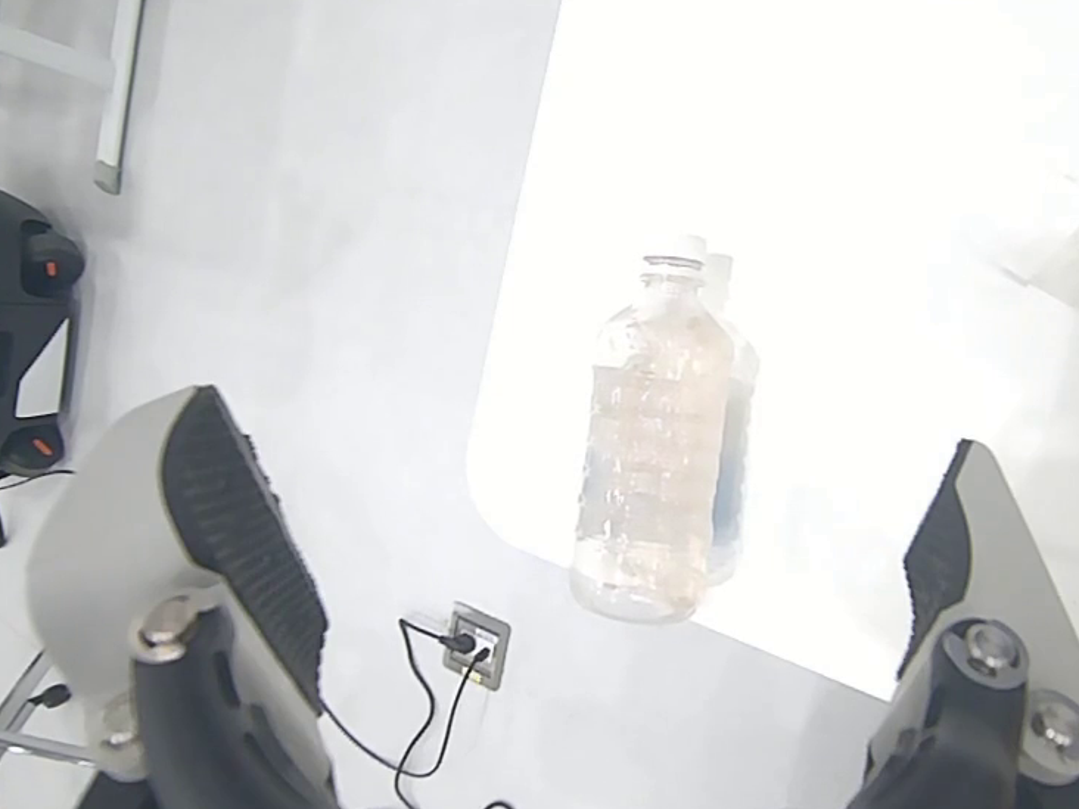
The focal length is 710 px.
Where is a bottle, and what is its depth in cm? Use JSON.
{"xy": [662, 354], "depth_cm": 35.3}
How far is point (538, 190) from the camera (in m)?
0.399
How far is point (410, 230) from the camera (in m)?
1.199
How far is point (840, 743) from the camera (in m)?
0.945
